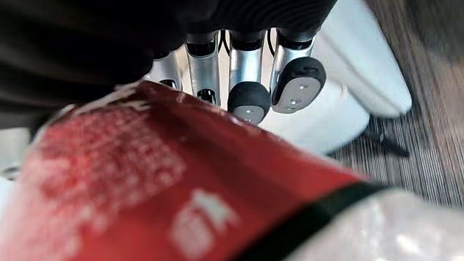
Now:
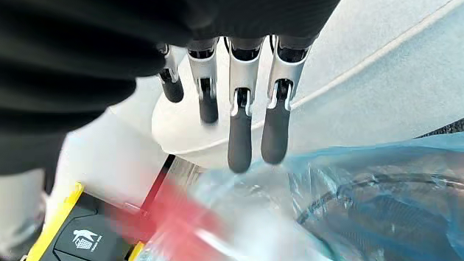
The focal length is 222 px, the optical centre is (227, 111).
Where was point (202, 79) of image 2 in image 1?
moved
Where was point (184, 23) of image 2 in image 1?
on the gripper
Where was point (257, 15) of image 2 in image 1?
on the gripper
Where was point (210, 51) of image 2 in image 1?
on the gripper
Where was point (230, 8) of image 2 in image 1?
on the gripper
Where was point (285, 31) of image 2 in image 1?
on the gripper
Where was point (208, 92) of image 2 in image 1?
moved
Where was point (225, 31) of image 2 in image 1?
on the gripper
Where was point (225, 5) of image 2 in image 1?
on the gripper
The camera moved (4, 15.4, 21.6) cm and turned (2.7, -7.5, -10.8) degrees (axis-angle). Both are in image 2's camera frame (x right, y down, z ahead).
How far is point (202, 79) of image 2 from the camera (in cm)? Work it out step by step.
Match in image 1: it moved, so can't triangulate
Depth ~ 13.1 cm
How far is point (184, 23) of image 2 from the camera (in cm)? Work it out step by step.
Match in image 1: it moves with the camera, so can't triangulate
Depth ~ 6.5 cm
